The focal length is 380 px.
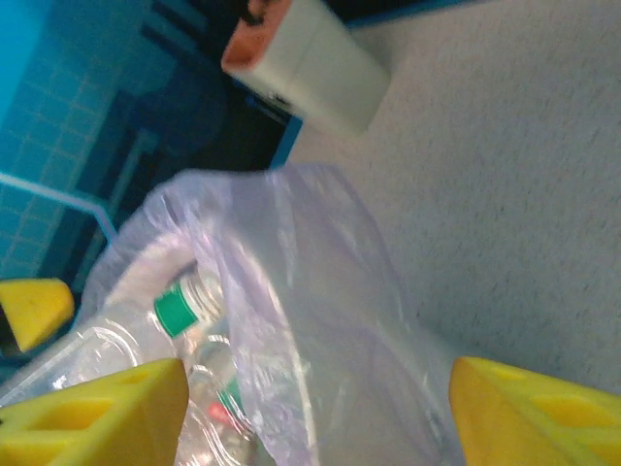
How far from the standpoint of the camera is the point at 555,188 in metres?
0.355

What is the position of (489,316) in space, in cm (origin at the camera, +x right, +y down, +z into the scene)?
(17.0, 7.6, 36.2)

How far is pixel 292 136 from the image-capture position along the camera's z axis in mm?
735

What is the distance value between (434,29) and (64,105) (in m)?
0.557

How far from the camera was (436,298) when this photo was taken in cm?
40.9

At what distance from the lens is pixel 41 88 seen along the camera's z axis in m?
0.543

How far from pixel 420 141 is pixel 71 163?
1.726 ft

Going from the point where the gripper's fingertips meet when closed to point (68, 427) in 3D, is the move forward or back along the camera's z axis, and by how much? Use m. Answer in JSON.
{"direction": "back", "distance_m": 0.022}

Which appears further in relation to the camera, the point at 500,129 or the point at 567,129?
the point at 500,129

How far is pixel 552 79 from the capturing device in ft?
1.282

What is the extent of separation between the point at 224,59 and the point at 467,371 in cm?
56.7

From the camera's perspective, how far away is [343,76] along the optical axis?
0.523 meters

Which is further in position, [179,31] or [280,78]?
[179,31]

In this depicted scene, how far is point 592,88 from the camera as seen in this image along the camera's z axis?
1.178ft

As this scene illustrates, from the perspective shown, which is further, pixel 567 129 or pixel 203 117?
pixel 203 117

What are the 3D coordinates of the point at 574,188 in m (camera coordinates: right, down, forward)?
(0.240, -0.044, 0.343)

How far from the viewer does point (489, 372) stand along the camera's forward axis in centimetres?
8.0

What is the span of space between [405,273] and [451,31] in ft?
1.123

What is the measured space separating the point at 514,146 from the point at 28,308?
0.471 metres

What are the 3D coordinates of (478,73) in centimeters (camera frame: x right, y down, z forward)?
(20.5, -20.0, 46.2)

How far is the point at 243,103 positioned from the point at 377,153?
311 mm

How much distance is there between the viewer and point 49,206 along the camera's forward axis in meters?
0.585

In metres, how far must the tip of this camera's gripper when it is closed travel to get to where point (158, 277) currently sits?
0.152

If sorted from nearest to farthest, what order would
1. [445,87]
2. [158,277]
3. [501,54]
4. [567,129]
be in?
[158,277], [567,129], [501,54], [445,87]

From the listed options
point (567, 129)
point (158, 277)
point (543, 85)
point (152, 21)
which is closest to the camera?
point (158, 277)

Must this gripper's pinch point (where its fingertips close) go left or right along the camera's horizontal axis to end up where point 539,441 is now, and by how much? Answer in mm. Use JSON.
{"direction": "right", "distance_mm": 34}

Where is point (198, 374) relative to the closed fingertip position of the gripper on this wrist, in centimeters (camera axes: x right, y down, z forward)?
(-5.8, 3.4, 9.5)
